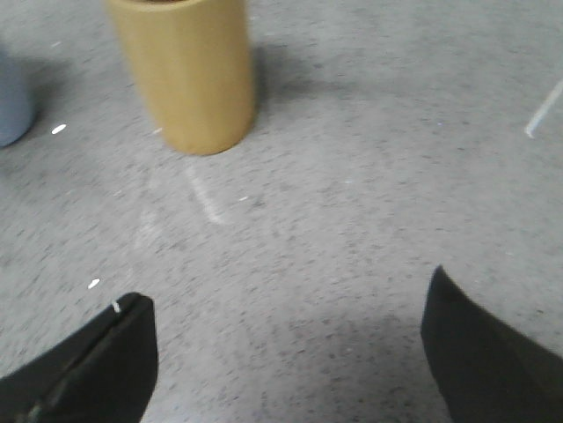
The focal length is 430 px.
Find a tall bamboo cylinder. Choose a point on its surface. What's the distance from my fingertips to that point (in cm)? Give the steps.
Where the fingertips would meet: at (289, 320), depth ~ 11.7 cm
Tall bamboo cylinder: at (186, 50), depth ~ 23.7 cm
Ahead = object depth - fingertip depth = 23.7 - 11.7 = 12.0 cm
Right of the fingertips ~ -5.3 cm
Down from the fingertips ~ -11.4 cm
Total distance = sqrt(ahead**2 + right**2 + down**2) = sqrt(12.0**2 + (-5.3)**2 + (-11.4)**2) = 17.4 cm
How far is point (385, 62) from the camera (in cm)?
36.5
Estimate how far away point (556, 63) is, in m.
0.357
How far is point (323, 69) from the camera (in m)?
0.364
